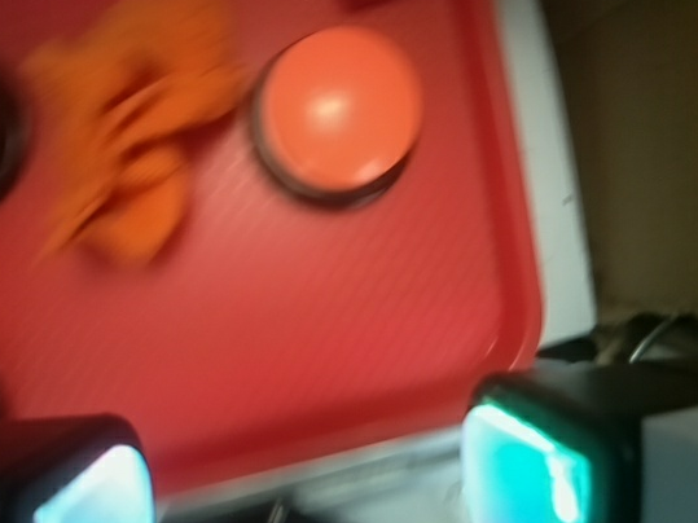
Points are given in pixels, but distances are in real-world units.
As the crow flies, point 285,130 to point 545,200 is 0.163 meters.
As the crow flies, point 222,14 to point 373,181 is 0.118 meters.
As the crow flies, point 146,346 to point 310,56 is 0.161 meters.
Point 207,405 is at a depth of 0.217 meters.
Point 146,346 sits 0.210 meters from the camera.
Point 222,14 has a depth from the camera of 0.214 meters.
The camera's distance to point 310,56 comes out to 0.187 meters.
The distance from the camera to point 285,130 is 0.186 meters.
